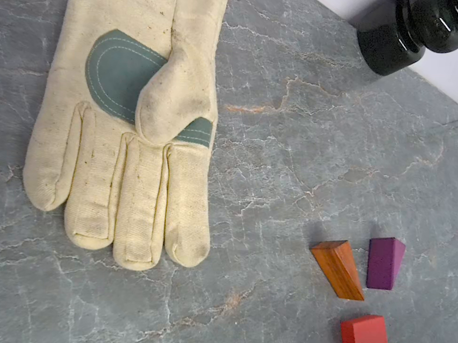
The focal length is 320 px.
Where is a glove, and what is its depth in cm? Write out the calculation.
Pixel: (120, 145)
Edges: (49, 72), (217, 117)
Size in the image = √((217 − 49)² + (117 − 72)²) = 174 px
Real size ≈ 13.3 cm
Depth = focal length × real size / size in the image = 320 × 13.3 / 174 = 24.5 cm
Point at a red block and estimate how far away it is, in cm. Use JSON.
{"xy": [362, 330], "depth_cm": 33.5}
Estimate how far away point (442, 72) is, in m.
0.577
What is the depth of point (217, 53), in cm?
31.2
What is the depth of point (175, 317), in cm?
24.3
